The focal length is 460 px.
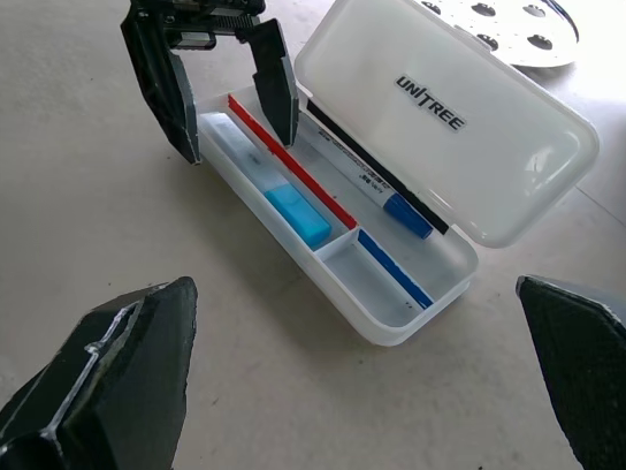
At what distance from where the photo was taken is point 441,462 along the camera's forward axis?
20.3 centimetres

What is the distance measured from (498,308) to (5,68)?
1.157 feet

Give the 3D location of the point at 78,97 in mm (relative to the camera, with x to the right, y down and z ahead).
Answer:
(-156, -92, 299)

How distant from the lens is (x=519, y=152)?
258mm

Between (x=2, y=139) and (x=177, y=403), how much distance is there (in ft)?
0.85

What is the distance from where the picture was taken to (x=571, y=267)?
0.29 meters

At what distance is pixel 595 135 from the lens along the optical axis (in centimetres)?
24.0

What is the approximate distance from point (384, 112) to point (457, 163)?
0.192ft

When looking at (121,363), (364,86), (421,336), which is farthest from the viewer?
(364,86)

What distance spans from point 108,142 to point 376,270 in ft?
0.60

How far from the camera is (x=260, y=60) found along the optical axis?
275mm

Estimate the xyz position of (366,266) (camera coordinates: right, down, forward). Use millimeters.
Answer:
(30, 18, 260)

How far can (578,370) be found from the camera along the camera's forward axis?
0.261 feet

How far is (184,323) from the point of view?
91 millimetres

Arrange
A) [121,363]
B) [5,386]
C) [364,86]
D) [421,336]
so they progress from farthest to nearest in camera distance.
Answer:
[364,86]
[421,336]
[5,386]
[121,363]

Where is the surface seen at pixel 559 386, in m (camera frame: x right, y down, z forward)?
(0.047, 0.029, 0.086)

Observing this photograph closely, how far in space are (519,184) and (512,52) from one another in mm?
249

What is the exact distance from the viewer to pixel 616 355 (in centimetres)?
7.0

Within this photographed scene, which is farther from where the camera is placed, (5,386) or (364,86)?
(364,86)

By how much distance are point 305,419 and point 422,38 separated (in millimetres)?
234

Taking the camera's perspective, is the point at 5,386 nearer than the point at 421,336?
Yes

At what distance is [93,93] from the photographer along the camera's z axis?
11.91 inches

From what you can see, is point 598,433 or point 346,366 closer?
point 598,433
